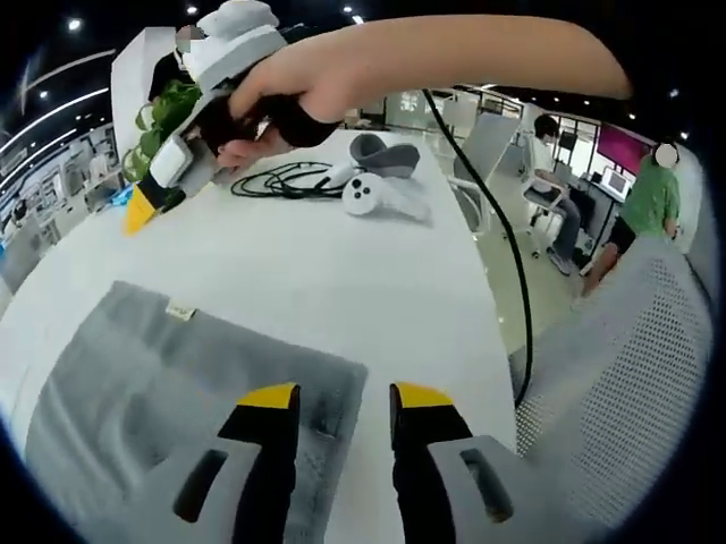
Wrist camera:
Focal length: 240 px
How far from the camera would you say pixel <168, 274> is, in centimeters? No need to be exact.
23 centimeters
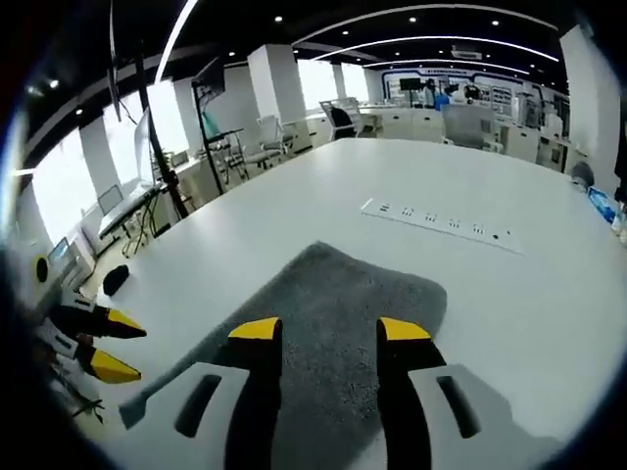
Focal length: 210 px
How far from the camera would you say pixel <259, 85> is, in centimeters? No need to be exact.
356 centimeters
